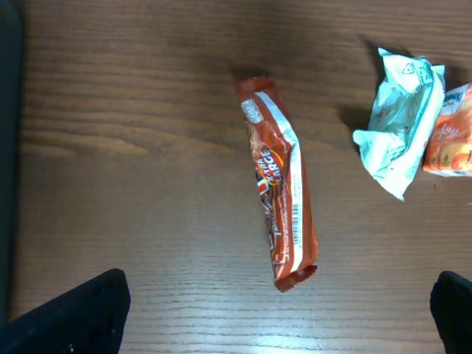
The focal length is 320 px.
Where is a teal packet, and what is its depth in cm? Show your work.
Pixel: (410, 95)
Edges: (378, 182), (416, 58)
Apparent size = √((416 - 378)² + (182 - 58)²) = 130 px
Physical size ≈ 10.3 cm
Depth = focal length × physical size / apparent size = 320 × 10.3 / 130 = 25.4 cm
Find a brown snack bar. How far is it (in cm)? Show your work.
Pixel: (276, 152)
Edges: (260, 77), (300, 279)
Apparent size = √((300 - 260)² + (279 - 77)²) = 206 px
Physical size ≈ 16.6 cm
Depth = focal length × physical size / apparent size = 320 × 16.6 / 206 = 25.8 cm
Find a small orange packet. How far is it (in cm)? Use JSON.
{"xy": [458, 154], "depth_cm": 24.8}
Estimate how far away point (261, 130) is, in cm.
25.3
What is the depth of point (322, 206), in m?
0.29
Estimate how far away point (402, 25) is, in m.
0.30
